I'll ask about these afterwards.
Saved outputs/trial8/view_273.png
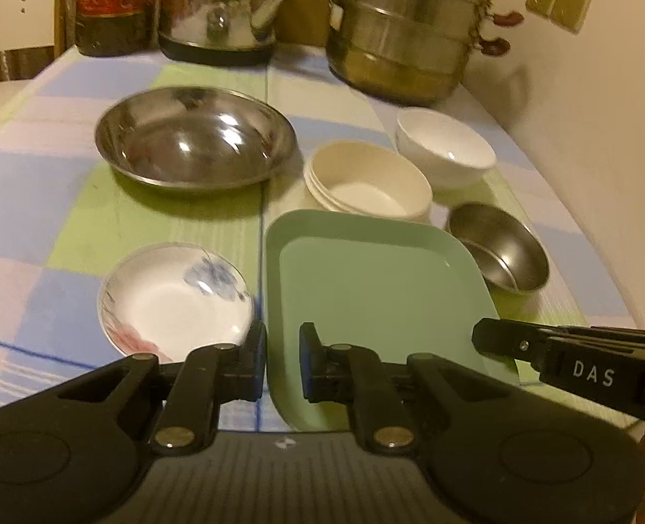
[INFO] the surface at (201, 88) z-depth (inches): 16.2
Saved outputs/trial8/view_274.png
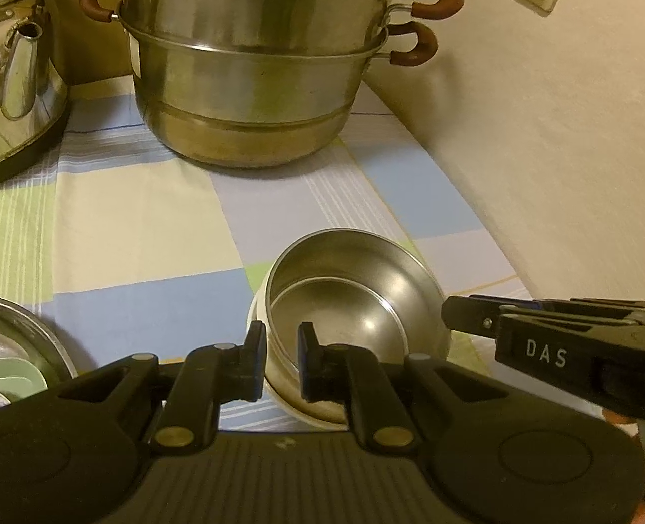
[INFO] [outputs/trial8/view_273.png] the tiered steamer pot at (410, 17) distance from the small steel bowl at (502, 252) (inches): 15.0
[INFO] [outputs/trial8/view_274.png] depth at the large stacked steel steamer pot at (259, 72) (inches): 10.9
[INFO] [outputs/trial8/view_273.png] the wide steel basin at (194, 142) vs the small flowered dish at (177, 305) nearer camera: small flowered dish
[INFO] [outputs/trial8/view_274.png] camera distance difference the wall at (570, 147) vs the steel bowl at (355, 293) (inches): 2.3
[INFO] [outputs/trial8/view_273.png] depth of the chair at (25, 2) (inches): 32.1
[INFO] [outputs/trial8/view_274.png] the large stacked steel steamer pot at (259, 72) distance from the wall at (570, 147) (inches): 12.4
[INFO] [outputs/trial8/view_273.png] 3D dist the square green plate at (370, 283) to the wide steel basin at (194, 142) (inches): 10.8
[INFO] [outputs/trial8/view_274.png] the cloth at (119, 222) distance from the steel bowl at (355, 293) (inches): 8.9
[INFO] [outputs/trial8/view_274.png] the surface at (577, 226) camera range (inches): 12.8
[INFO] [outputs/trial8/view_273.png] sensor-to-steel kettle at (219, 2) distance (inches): 19.0
